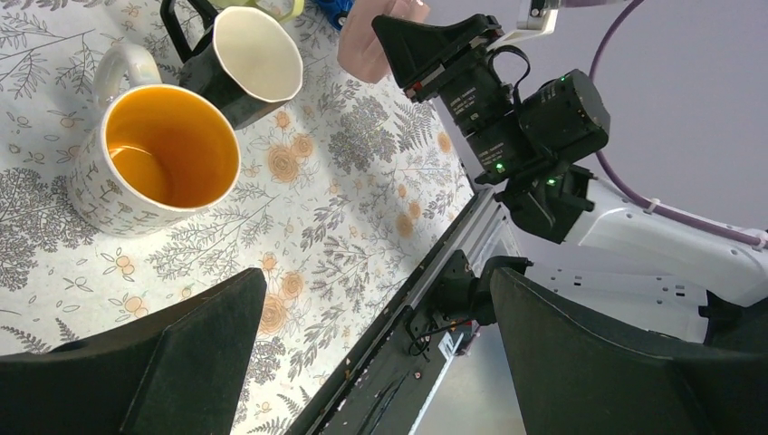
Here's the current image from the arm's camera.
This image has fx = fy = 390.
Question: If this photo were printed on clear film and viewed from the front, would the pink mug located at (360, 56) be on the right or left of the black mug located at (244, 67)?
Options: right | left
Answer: right

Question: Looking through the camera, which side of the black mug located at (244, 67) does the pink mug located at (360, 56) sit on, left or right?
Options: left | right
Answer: right

